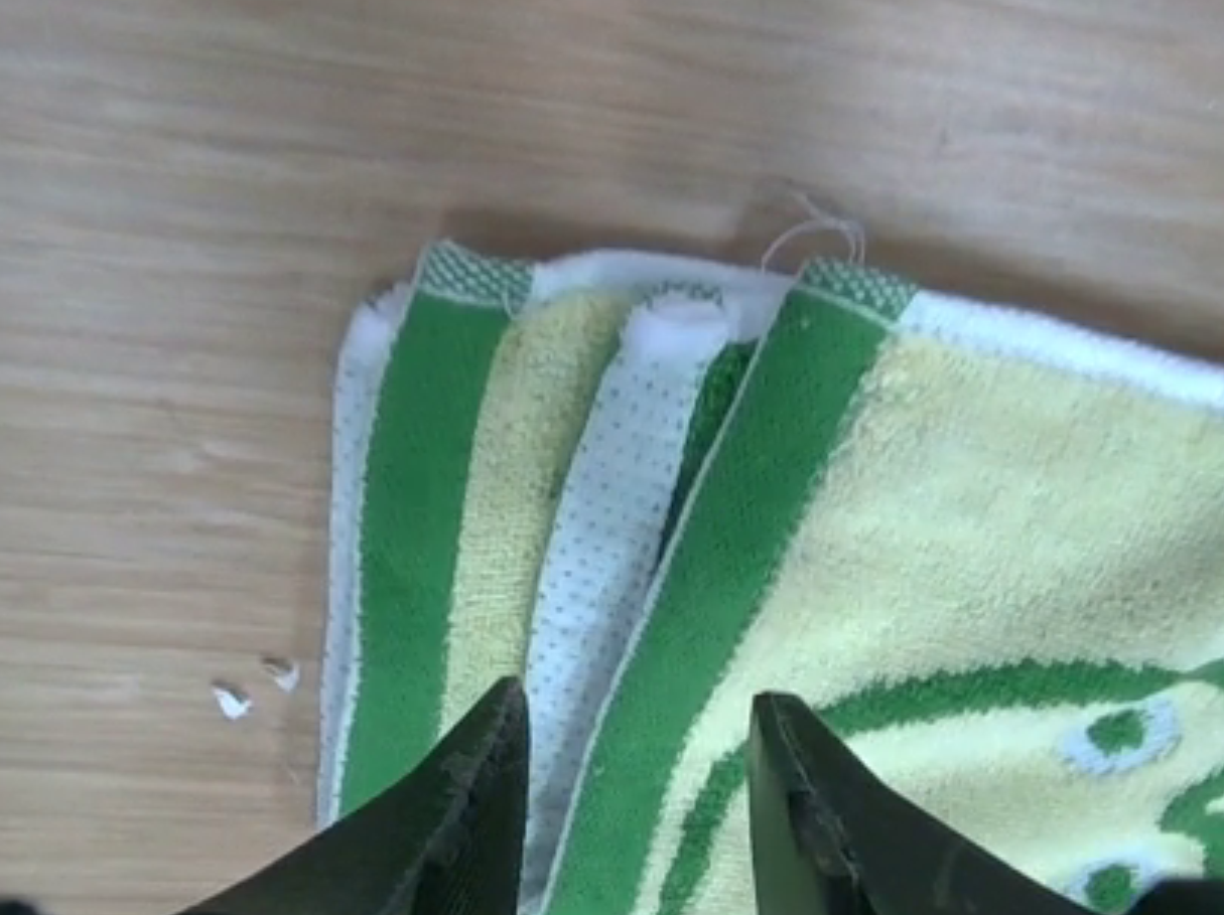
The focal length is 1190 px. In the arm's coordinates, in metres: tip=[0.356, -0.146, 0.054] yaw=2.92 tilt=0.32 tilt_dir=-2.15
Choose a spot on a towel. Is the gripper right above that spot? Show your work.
Towel: pixel (1149, 614)
Going straight down, the gripper lands at: (627, 591)
Error right in the picture ≈ 0.080 m
Error up in the picture ≈ -0.009 m
Picture right, in the arm's axes = (cos(yaw), sin(yaw)) = (cos(2.92), sin(2.92)) = (-0.976, 0.220)
Picture up, in the arm's axes = (-sin(yaw), cos(yaw)) = (-0.220, -0.976)
Move = error right * picture right + error up * picture up = 0.080 * (-0.976, 0.220) + (-0.009) * (-0.220, -0.976) = (-0.076, 0.026) m
Target = tip + move = (0.356, -0.146) + (-0.076, 0.026) = (0.280, -0.120) m
Distance to move = sqrt((-0.076)^2 + 0.026^2) = 0.080 m
Lined up (within 0.02 m)? 0.080 >= 0.02, so no
